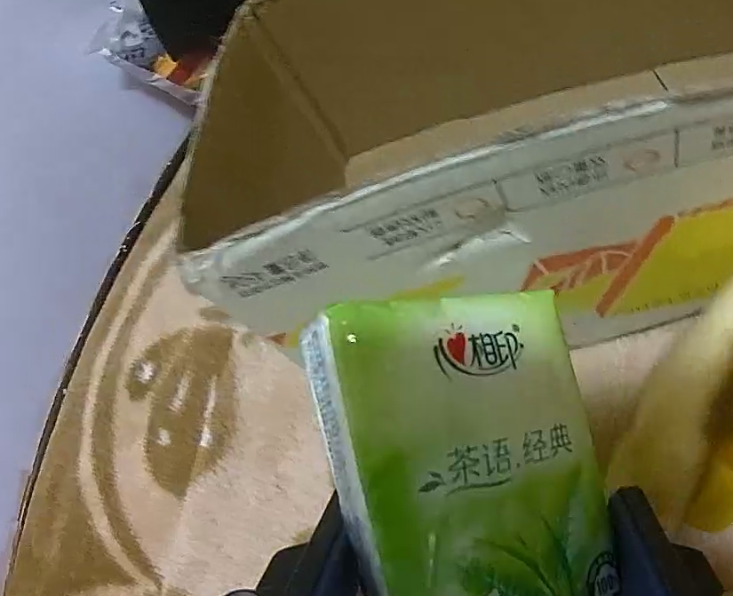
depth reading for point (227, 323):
0.291 m
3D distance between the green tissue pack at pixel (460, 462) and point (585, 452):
0.027 m
